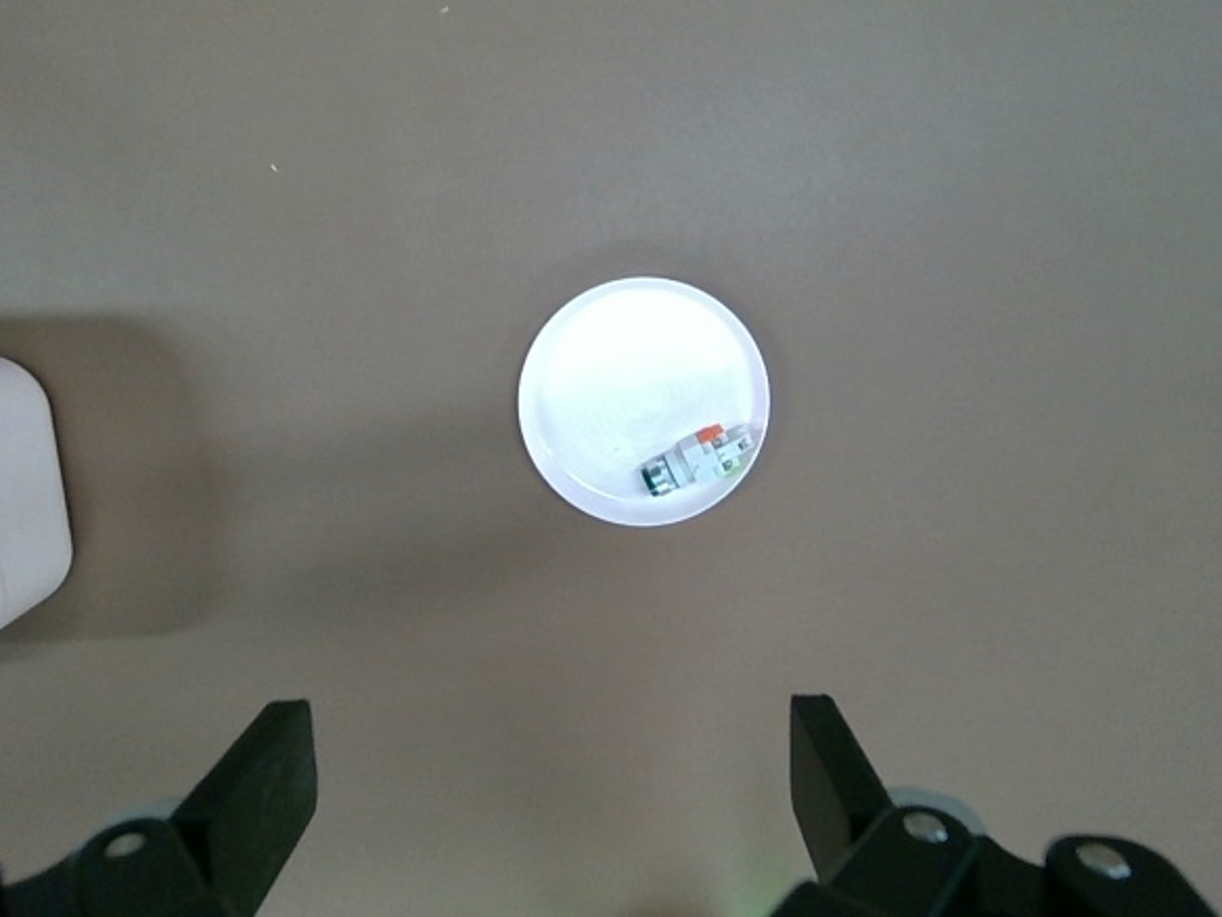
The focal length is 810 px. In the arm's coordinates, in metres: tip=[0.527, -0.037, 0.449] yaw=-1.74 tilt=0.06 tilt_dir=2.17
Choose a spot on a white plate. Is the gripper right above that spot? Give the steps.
White plate: at (601, 384)
Going straight down, the gripper lands at: (610, 403)
Error right in the picture ≈ -0.007 m
Error up in the picture ≈ 0.015 m
Picture right, in the arm's axes = (cos(yaw), sin(yaw)) = (cos(-1.74), sin(-1.74)) = (-0.168, -0.986)
Picture up, in the arm's axes = (-sin(yaw), cos(yaw)) = (0.986, -0.168)
Move = error right · picture right + error up · picture up = -0.007 · (-0.168, -0.986) + 0.015 · (0.986, -0.168) = (0.016, 0.004) m
Goal = tip + move = (0.527, -0.037) + (0.016, 0.004) = (0.543, -0.033) m
Distance to move = √(0.016² + 0.004²) = 0.016 m
Lined up (within 0.02 m)? 0.016 < 0.02, so yes
